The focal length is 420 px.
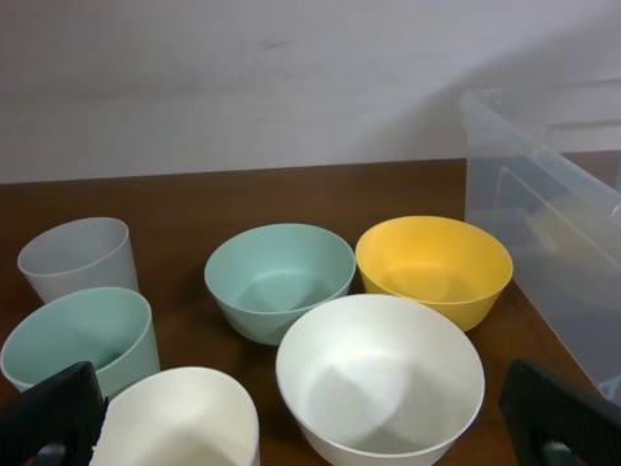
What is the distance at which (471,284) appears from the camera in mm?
360

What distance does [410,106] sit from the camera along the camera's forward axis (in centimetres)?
57.5

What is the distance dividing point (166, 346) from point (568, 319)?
29.6 centimetres

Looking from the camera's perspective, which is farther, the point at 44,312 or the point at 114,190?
the point at 114,190

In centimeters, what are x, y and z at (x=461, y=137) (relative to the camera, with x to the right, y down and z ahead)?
(21.4, -13.5, 59.7)

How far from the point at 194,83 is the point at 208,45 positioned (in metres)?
0.053

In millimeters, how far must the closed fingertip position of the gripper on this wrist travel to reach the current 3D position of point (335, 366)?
197

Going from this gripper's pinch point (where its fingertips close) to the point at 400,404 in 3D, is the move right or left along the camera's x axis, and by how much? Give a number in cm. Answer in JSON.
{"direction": "right", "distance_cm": 5.9}

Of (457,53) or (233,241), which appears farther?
(457,53)

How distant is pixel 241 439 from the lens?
0.744ft

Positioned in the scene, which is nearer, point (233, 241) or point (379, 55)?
point (233, 241)

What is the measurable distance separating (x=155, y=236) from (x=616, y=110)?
0.501m

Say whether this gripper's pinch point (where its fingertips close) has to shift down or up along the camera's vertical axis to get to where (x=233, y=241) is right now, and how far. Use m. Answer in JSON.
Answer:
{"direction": "up", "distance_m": 0.027}

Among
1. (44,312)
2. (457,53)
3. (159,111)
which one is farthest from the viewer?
(159,111)

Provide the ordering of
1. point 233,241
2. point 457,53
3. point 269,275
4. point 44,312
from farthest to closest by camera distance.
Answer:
point 457,53 → point 269,275 → point 233,241 → point 44,312

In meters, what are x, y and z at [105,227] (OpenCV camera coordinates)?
(-0.165, -0.005, 0.336)

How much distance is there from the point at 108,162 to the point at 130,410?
0.492m

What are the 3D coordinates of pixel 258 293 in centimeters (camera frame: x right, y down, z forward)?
(-4.7, 5.4, 37.5)

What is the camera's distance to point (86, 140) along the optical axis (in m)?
0.602

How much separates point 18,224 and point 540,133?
24.21 inches

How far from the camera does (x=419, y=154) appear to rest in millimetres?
611

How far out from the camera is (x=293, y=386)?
252 mm

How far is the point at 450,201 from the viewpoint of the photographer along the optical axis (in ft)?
1.650

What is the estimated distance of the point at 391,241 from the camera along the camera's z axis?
0.380 metres

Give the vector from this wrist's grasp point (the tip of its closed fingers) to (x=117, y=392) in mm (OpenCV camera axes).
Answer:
(-104, 53, 131)

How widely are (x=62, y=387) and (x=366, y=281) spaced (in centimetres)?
26.3

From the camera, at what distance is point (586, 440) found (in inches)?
2.72
